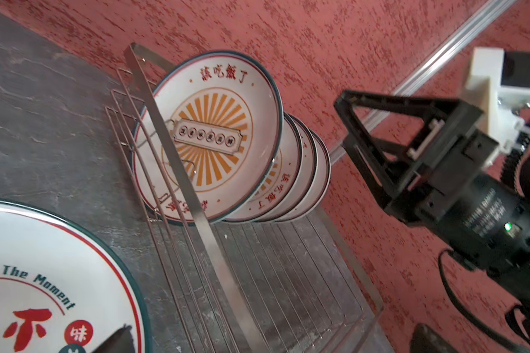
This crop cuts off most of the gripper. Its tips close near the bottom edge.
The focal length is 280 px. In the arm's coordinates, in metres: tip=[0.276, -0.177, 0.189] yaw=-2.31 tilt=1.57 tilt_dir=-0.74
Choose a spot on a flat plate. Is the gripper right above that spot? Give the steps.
Flat plate: pixel (6, 236)
Going straight down, the gripper lands: below the picture
Gap right in the picture ≈ -0.109 m
Gap up in the picture ≈ 0.103 m
Picture right, in the arm's axes = (cos(yaw), sin(yaw)) = (cos(-2.31), sin(-2.31)) = (-0.674, -0.739)
Picture up, in the arm's axes = (-sin(yaw), cos(yaw)) = (0.739, -0.674)
Move = gap right * picture right + gap up * picture up = -0.109 * (-0.674, -0.739) + 0.103 * (0.739, -0.674) = (0.150, 0.011) m
Target = tip + move = (0.276, -0.177) + (0.150, 0.011) = (0.426, -0.166) m
Length of the move = sqrt(0.150^2 + 0.011^2) = 0.150 m
Lined up (within 0.02 m)? 0.150 >= 0.02, so no
